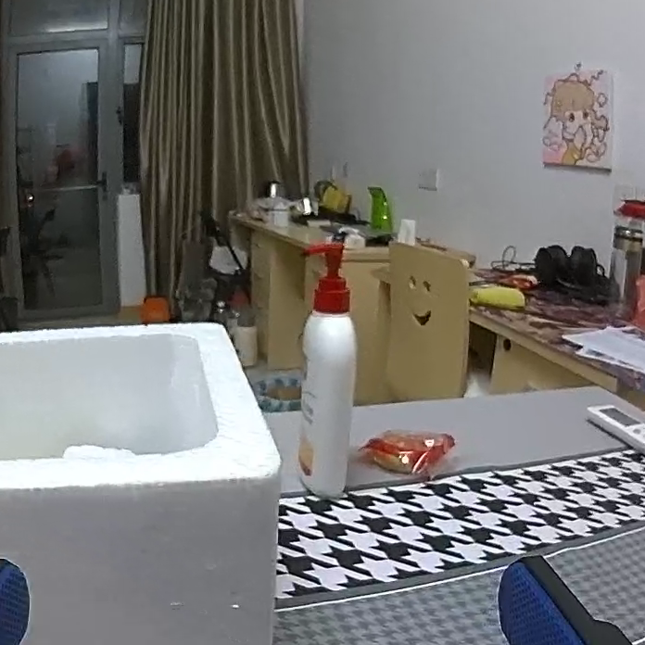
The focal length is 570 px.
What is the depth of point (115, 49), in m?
3.323
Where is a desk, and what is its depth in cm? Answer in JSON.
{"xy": [444, 639], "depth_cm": 30.7}
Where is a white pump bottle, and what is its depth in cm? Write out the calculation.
Pixel: (327, 389)
Edge pixels: (324, 496), (333, 242)
Size in the image = √((333 - 324)² + (496 - 242)²) = 254 px
True size ≈ 20.0 cm
Distance = focal length × true size / size in the image = 570 × 20.0 / 254 = 44.9 cm
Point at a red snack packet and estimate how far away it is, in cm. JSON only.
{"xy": [405, 448], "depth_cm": 49.5}
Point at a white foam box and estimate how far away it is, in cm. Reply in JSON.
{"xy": [63, 537], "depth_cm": 16.8}
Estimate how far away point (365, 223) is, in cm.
292.4
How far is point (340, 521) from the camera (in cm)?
42.6
